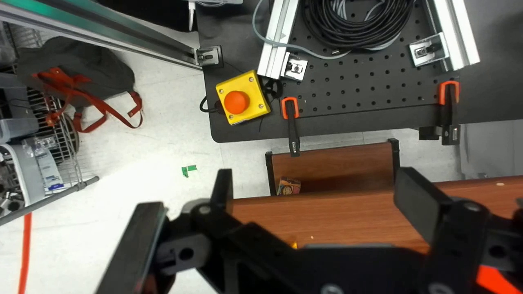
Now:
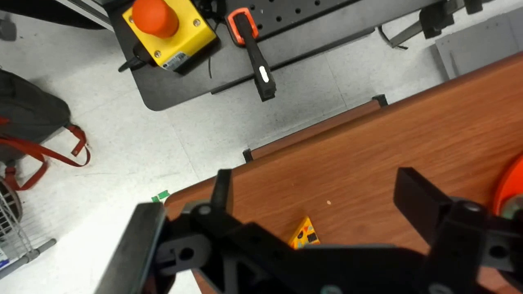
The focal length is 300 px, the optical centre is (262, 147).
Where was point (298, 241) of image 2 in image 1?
hidden
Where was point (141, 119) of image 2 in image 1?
[190, 102]
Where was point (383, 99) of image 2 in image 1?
[396, 143]
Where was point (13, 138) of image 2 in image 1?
[88, 93]
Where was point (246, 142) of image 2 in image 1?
[270, 145]
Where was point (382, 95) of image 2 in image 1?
[396, 140]
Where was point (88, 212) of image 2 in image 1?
[128, 164]
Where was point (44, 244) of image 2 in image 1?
[90, 179]
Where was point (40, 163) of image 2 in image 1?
[101, 115]
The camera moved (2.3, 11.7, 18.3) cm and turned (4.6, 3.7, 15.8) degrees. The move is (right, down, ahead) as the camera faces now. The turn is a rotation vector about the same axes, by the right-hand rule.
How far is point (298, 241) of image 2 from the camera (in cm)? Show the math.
Same point in image 1: hidden, so can't triangulate
Estimated depth: about 36.1 cm
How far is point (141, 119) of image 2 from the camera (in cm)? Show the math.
Same point in image 1: (190, 102)
Lens distortion: small
Corrected for the turn = (190, 102) rotated by (-4.6, -3.7, -15.8) degrees = (163, 150)
Disparity in y = 150 - 119 = 31 px
Pixels from centre = 150 - 147 = 3 px
Depth = (focal length * move down - pixels from centre * move ahead) / disparity = (300 * 11.7 - 3 * 18.3) / 31 = (3510 - 54.9) / 31 = 3455.1 / 31 = 111.5 cm
